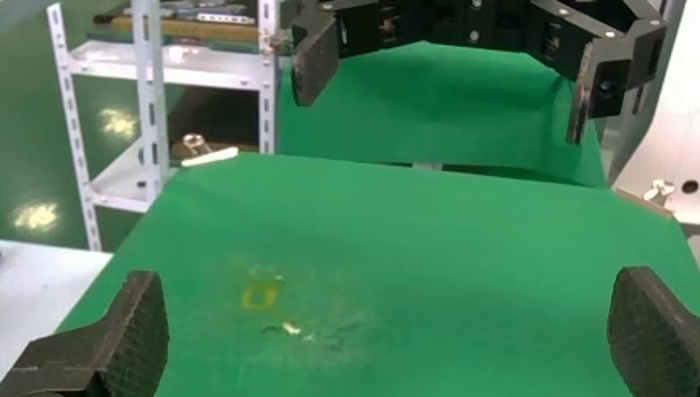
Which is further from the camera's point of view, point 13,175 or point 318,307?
point 13,175

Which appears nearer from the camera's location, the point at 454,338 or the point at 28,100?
the point at 454,338

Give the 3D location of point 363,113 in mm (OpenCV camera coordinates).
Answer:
(26, -166, 1405)

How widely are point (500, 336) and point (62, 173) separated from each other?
2.245 m

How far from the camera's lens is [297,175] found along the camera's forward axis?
0.856 m

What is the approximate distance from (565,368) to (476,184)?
0.323 m

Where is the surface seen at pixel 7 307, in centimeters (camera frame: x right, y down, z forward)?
(-38.7, 12.3, 77.7)

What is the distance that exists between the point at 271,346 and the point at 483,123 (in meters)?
0.924

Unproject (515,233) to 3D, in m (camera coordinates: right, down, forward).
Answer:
(0.181, 0.039, 0.774)

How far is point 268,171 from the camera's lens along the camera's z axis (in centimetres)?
86.1

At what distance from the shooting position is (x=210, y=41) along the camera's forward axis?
5.378ft

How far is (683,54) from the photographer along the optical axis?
1.788m

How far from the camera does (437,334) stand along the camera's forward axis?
24.31 inches

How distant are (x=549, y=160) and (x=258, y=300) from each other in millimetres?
931

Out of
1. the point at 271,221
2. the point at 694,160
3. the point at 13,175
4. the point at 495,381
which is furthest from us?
the point at 13,175

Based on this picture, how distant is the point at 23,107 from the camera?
298.6 centimetres

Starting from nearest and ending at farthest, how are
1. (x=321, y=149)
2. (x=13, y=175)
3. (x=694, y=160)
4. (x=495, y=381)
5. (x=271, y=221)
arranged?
(x=495, y=381), (x=271, y=221), (x=321, y=149), (x=694, y=160), (x=13, y=175)

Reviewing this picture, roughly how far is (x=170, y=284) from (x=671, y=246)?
0.537 meters

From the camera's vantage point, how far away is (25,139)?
8.973 ft

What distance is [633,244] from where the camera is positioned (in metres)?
0.768

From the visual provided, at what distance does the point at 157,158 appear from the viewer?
2.678ft

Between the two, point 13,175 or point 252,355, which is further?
point 13,175

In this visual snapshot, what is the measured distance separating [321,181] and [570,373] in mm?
382
